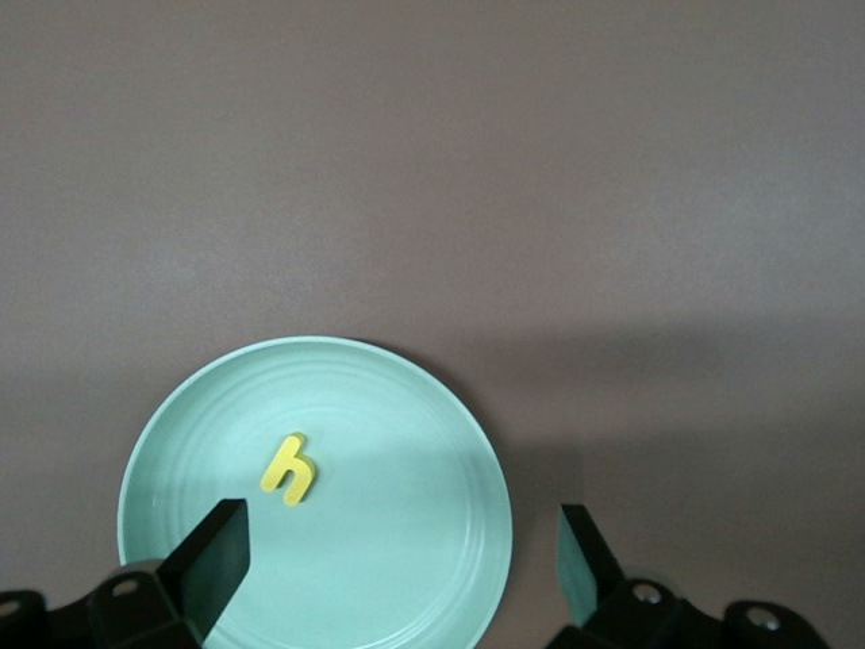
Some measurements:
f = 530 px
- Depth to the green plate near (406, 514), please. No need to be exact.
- 28 centimetres
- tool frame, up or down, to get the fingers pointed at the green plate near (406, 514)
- down
